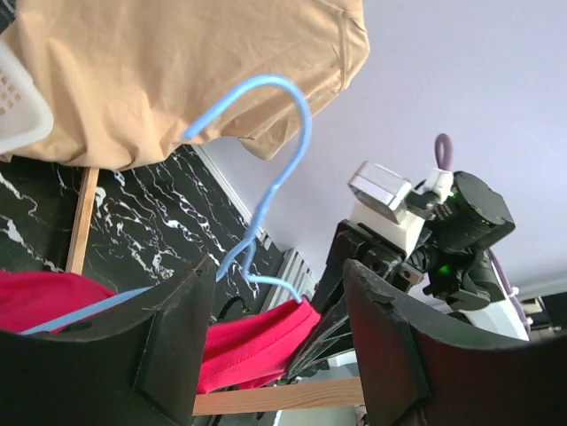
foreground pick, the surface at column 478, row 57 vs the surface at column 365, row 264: the surface at column 365, row 264
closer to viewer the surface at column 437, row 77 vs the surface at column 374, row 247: the surface at column 374, row 247
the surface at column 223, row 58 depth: 42.0 centimeters
